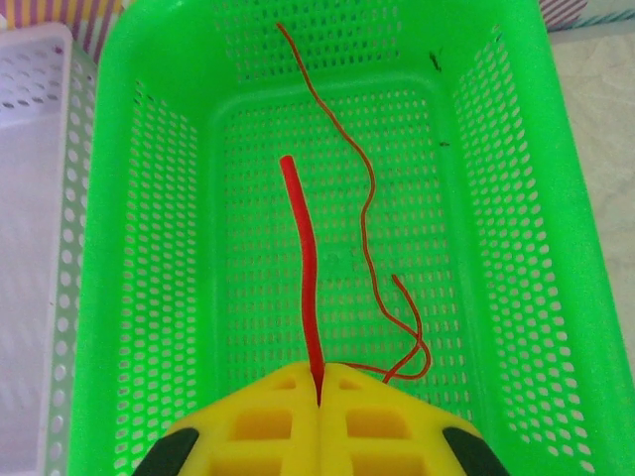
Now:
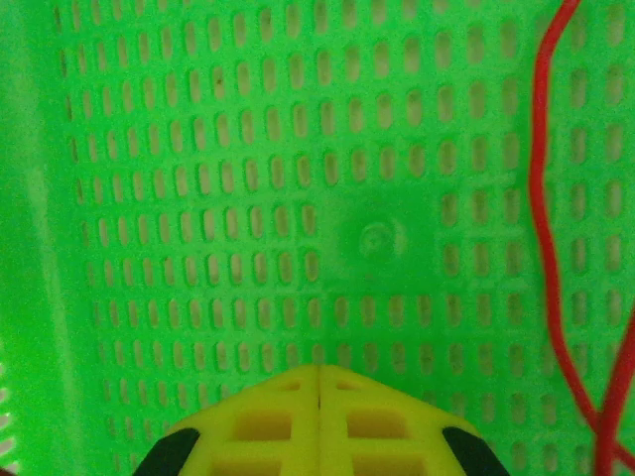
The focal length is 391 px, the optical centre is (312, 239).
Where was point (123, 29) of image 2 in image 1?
[250, 196]
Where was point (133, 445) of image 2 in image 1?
[237, 345]
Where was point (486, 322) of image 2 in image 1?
[365, 283]
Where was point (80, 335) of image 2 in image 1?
[221, 300]
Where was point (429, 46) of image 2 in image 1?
[344, 204]
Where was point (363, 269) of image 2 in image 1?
[327, 269]
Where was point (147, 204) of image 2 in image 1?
[253, 251]
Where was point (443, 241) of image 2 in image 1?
[351, 259]
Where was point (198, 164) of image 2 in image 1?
[273, 237]
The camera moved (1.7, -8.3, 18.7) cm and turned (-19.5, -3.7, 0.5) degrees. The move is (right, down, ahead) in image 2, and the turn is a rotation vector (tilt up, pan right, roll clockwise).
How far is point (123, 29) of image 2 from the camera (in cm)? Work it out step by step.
Match in image 1: (250, 196)
Lens distortion: small
Without the rotation = (250, 196) rotated by (19.5, 3.7, -0.5) degrees = (270, 52)
Disparity in x = 270 - 123 = 147 px
Pixels from centre = 270 - 312 = -42 px
Depth = (focal length * move right - pixels from centre * move ahead) / disparity = (391 * 1.7 - (-42) * 18.7) / 147 = (664.7 - (-785.4)) / 147 = 1450.1 / 147 = 9.9 cm
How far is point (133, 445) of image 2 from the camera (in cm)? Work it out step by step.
Match in image 1: (237, 345)
Lens distortion: small
Without the rotation = (237, 345) rotated by (19.5, 3.7, -0.5) degrees = (265, 209)
Disparity in y = 209 - 445 = -236 px
Pixels from centre = 209 - 239 = -30 px
Depth = (focal length * move down - pixels from centre * move ahead) / disparity = (391 * (-8.3) - (-30) * 18.7) / (-236) = (-3245.3 - (-561)) / (-236) = -2684.3 / (-236) = 11.4 cm
